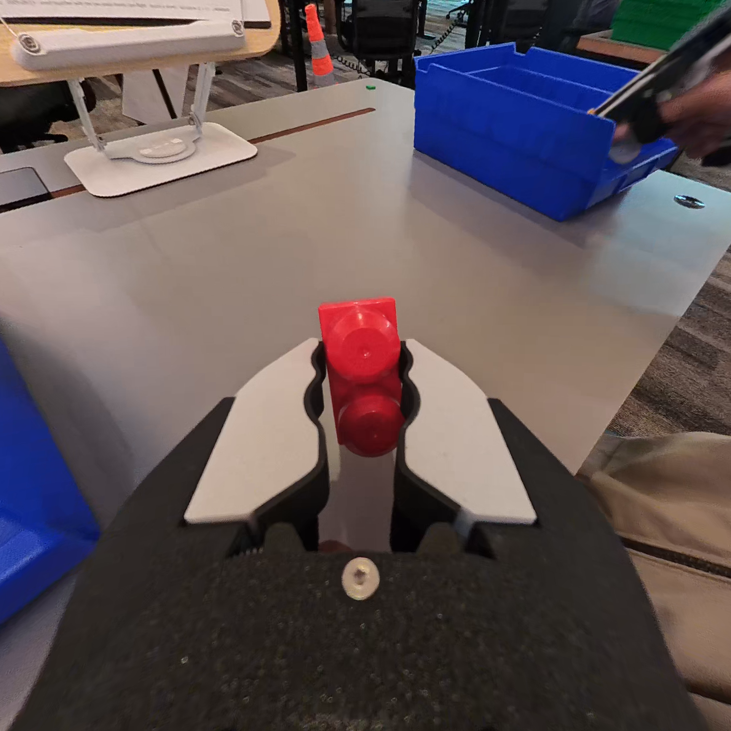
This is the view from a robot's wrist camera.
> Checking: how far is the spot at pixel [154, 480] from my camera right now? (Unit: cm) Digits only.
6.8
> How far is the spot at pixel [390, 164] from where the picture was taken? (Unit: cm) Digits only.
45.2
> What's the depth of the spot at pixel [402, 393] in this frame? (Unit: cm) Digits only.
10.3
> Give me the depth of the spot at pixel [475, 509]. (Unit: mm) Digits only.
63
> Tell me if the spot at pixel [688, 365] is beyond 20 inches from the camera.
Yes.
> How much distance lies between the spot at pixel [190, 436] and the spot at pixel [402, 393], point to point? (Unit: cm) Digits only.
6.3
